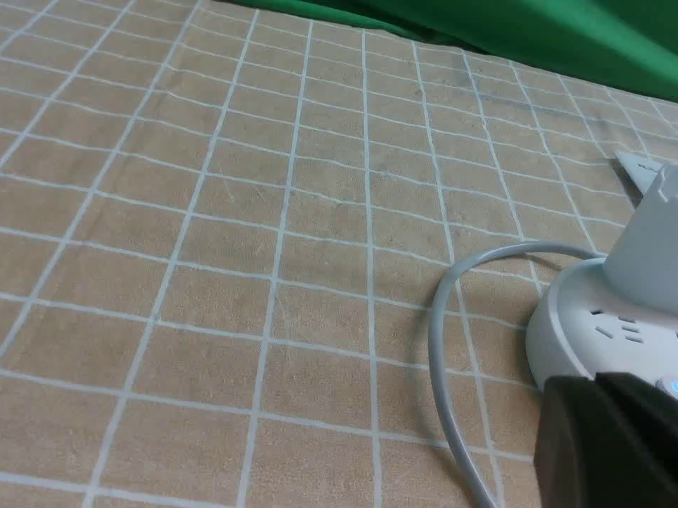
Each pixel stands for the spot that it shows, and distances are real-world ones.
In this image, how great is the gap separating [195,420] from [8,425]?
0.065m

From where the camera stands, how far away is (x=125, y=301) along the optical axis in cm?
28.7

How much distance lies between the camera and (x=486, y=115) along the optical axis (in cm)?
52.7

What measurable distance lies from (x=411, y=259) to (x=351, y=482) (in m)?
0.146

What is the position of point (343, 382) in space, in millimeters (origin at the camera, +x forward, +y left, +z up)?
(277, -2, -56)

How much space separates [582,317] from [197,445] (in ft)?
0.590

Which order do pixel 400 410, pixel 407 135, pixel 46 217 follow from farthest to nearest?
1. pixel 407 135
2. pixel 46 217
3. pixel 400 410

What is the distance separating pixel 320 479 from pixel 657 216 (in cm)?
19.1

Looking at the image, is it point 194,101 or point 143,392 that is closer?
point 143,392

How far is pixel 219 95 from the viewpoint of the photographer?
1.493 ft

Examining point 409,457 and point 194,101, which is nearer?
point 409,457

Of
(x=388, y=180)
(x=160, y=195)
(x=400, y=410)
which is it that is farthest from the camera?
(x=388, y=180)

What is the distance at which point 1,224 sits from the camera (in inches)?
12.14

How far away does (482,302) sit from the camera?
33.7 centimetres

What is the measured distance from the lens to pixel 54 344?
0.261m

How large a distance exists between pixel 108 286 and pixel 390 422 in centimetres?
14.1

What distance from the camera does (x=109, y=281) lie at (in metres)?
0.294

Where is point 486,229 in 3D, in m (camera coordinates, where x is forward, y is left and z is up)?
(0.393, -0.091, 0.015)

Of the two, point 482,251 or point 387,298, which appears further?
point 482,251

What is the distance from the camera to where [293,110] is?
0.461 metres

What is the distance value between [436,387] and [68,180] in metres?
0.222

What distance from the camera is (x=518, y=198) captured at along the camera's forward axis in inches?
17.02

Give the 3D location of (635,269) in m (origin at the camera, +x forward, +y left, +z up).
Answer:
(0.306, -0.143, -0.008)
